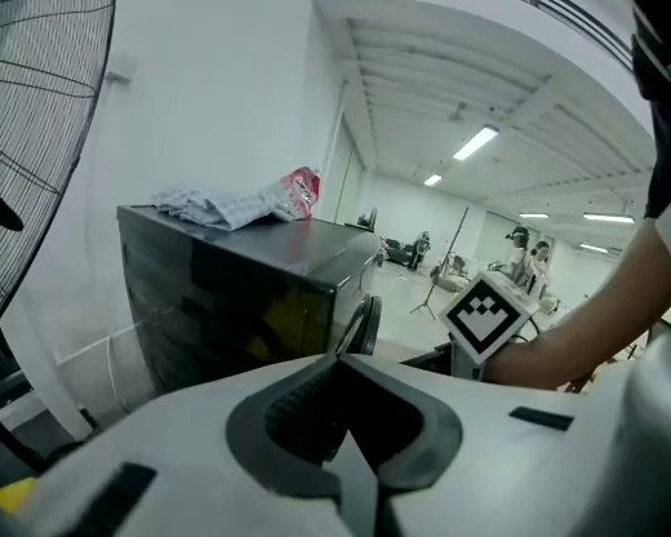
Do you think the point at (387,283) or the point at (186,325) is closer to the camera?
point at (186,325)

Point to any machine.
(232,305)

Guess how far the point at (274,273) is from the lens. Report lengths in m. A rough figure will do. Digits only.
0.2

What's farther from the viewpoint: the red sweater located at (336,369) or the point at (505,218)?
not in this picture

